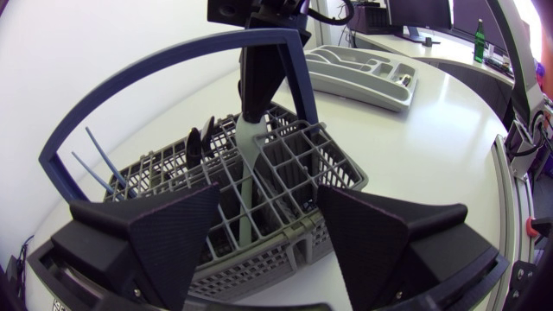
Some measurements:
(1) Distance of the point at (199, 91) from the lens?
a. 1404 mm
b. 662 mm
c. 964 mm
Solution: b. 662 mm
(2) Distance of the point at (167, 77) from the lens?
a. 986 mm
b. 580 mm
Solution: b. 580 mm
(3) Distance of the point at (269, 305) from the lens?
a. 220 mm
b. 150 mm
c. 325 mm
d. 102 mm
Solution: b. 150 mm
